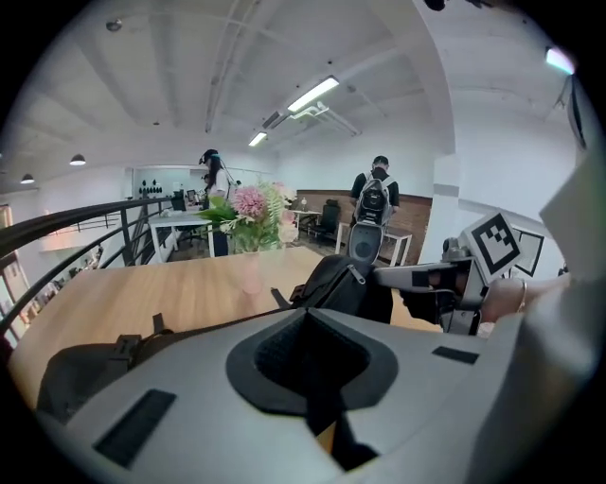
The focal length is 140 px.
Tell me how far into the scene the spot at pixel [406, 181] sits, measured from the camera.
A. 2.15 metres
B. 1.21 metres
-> A
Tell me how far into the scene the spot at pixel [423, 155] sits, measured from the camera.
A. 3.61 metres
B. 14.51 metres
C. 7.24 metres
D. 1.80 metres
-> D
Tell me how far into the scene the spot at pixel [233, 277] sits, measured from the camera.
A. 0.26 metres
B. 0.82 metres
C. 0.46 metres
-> C
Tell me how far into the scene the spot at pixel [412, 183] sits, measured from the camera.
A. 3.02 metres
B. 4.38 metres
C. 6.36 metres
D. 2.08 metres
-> D
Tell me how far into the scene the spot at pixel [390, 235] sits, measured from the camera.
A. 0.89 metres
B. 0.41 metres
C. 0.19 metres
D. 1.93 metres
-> D
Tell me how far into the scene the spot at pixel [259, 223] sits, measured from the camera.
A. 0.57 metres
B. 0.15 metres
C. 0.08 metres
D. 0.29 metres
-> D
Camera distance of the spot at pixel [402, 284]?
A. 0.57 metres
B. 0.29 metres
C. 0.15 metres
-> C
